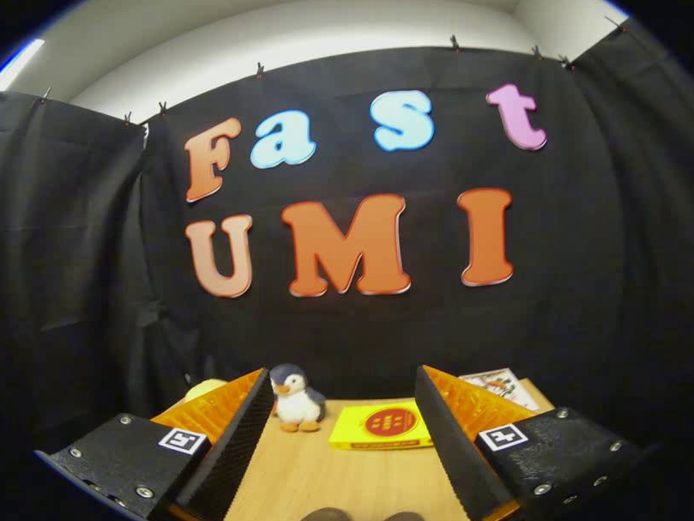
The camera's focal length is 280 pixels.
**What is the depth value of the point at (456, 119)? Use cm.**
It's 71.7 cm away.

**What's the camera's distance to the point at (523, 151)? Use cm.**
Somewhere near 67.3 cm.

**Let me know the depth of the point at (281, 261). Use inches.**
Roughly 34.6 in from the viewpoint.

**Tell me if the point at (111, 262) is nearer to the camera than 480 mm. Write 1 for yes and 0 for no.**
0

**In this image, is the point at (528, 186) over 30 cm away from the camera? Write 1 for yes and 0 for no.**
1

